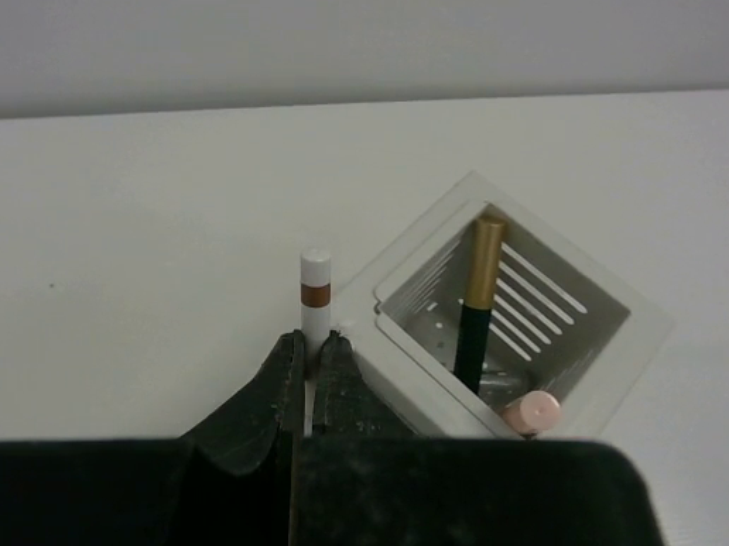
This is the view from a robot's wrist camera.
**Guess how far the white slotted box at 636,318 is from the lens.
A. 0.11 meters
B. 0.23 meters
C. 0.46 meters
D. 0.05 meters**
B

**Estimate the distance between the camera and the pink stick at 538,412.
A. 0.18 meters
B. 0.07 meters
C. 0.11 meters
D. 0.28 meters**
A

**The point at 321,418 — depth?
A. 0.15 meters
B. 0.09 meters**
B

**How far back from the lens is the gold cap at 478,299?
A. 0.43 meters
B. 0.25 meters**
B

**Pick the farther one: the point at 726,158 or the point at 509,344.
A. the point at 726,158
B. the point at 509,344**
A

**What distance separates the point at 88,315 from the camera?
A. 0.33 meters
B. 0.16 meters**
A

**I'd like the distance from the camera to the point at 178,119.
A. 0.42 meters
B. 0.21 meters**
A

**Distance from the white slotted box at 636,318 to the gold cap at 478,299?
A. 0.06 meters
B. 0.11 meters**
A

